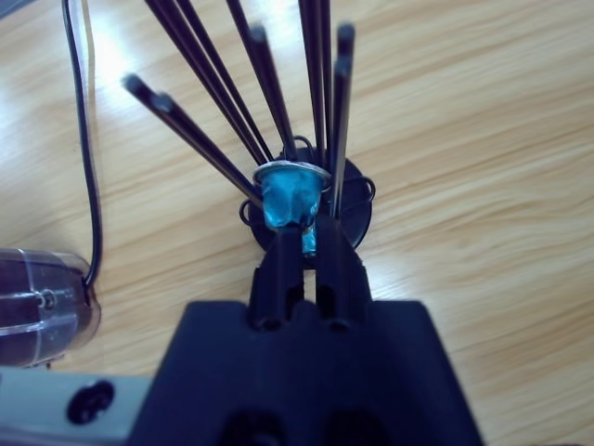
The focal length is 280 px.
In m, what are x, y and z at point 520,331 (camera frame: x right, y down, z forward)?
(0.179, 0.079, 0.227)

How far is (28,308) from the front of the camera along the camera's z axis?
7.71 inches

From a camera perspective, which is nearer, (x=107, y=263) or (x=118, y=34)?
(x=107, y=263)

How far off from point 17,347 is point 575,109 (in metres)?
0.493

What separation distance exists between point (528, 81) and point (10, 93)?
1.785ft

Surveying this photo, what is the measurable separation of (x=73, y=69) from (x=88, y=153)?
0.098 metres

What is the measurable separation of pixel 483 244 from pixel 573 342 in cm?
10.7

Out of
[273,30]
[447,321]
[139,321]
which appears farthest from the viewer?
[273,30]

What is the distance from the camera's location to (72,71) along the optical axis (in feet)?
0.953

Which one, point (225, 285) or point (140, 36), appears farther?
point (140, 36)

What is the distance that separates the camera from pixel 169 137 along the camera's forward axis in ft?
0.893

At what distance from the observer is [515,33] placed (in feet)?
0.833

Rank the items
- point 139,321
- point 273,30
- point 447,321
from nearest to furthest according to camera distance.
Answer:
point 447,321, point 139,321, point 273,30

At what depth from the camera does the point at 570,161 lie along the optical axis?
237 millimetres

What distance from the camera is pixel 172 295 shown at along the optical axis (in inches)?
10.02

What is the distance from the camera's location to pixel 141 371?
24.9 cm

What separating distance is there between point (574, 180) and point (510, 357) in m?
0.163

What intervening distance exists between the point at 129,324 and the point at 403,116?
31.9 centimetres

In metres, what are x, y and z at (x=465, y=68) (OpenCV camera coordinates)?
(0.150, -0.156, 0.255)

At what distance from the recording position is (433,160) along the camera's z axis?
0.248 meters

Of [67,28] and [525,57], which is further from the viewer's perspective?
[67,28]

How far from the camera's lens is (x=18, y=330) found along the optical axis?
0.607 feet

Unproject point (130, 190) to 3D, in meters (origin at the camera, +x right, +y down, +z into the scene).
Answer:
(-0.171, -0.045, 0.270)
